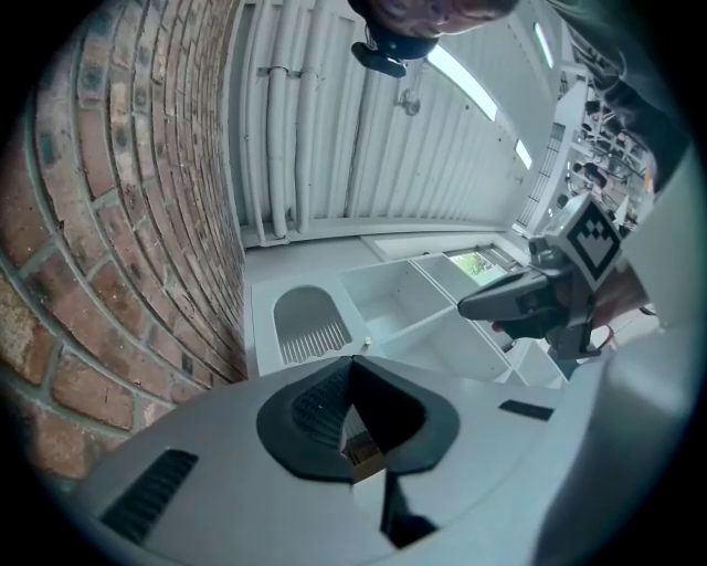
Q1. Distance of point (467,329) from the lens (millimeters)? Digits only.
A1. 545

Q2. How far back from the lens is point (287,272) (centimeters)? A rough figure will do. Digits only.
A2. 110

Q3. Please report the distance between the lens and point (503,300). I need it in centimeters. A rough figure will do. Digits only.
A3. 13

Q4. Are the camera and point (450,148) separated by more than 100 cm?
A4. yep

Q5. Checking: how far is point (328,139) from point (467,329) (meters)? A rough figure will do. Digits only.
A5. 1.52

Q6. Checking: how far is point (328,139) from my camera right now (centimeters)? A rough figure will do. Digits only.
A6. 107

